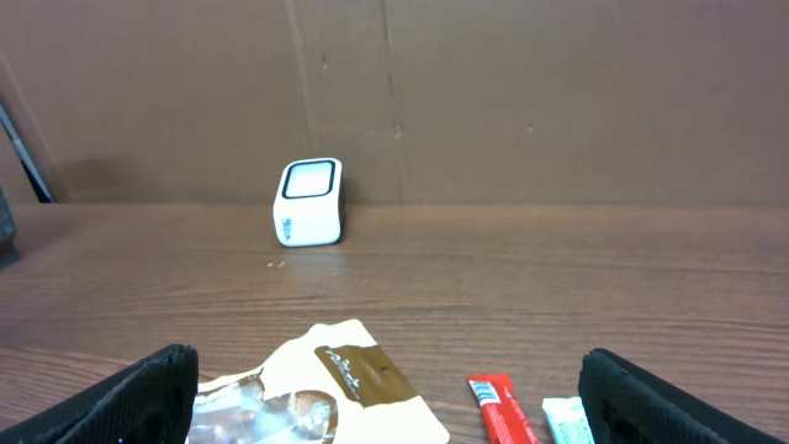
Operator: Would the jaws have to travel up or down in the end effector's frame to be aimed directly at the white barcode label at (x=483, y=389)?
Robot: The gripper should go down.
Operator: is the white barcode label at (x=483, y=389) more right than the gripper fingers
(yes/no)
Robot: yes
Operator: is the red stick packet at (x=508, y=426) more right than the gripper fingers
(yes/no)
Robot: yes
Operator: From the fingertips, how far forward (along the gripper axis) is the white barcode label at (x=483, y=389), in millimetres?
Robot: Around 151 millimetres to go.
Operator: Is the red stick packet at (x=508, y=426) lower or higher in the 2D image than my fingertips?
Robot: The red stick packet at (x=508, y=426) is lower in the 2D image.
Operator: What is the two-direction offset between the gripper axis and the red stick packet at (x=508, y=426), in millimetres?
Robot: Go 78 millimetres to the right and 163 millimetres down.
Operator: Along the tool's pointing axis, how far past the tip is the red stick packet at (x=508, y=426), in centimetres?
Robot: Looks like 11.3 centimetres.
